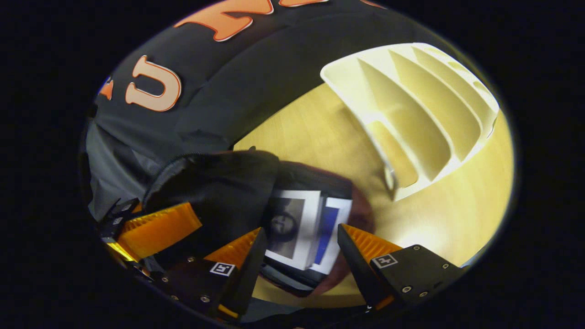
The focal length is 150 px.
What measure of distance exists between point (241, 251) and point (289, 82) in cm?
49.4

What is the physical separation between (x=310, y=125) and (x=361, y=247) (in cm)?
36.4

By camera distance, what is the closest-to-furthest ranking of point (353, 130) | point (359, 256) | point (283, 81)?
point (359, 256)
point (353, 130)
point (283, 81)

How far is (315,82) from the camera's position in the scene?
1.357ft

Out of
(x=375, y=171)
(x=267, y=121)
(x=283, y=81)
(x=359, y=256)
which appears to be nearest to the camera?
(x=359, y=256)

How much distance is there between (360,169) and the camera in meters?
0.258

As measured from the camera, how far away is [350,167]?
0.888 feet

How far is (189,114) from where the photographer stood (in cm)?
39.1

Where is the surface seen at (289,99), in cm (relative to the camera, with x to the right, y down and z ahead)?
(-1.2, -27.9, 47.6)

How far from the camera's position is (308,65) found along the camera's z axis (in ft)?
1.117

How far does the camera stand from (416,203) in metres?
0.183

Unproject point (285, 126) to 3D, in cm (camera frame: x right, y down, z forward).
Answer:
(-2.4, -15.4, 45.8)

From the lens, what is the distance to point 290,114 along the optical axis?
1.543 ft

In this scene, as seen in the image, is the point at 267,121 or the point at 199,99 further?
the point at 267,121

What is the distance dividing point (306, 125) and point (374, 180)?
25.6cm

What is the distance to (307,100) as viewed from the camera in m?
0.450

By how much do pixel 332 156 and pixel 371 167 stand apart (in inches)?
3.61

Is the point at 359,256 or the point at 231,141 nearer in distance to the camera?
the point at 359,256

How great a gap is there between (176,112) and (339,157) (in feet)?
1.811

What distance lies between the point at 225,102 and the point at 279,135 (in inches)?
8.90

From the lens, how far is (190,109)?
374 mm

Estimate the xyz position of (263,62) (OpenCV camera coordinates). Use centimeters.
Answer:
(-8.2, -33.3, 30.1)

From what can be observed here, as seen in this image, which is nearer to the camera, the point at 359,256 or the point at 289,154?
the point at 359,256
